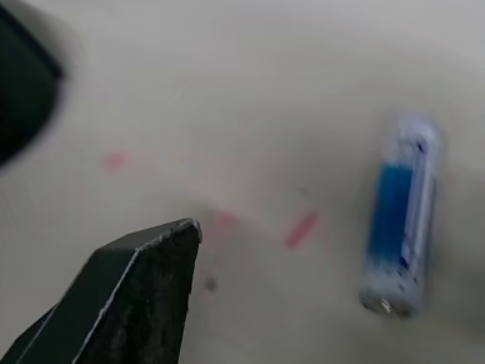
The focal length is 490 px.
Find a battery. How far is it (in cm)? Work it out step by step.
Position in the image: (398, 254)
Endpoints: (373, 211), (432, 218)
Apparent span = √((432 − 373)² + (218 − 211)²) = 59 px
Actual span ≈ 1.4 cm
Distance = focal length × actual span / apparent span = 490 × 1.4 / 59 = 11.6 cm
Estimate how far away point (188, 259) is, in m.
0.100
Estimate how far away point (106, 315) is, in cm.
6.1
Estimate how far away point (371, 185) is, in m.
0.125
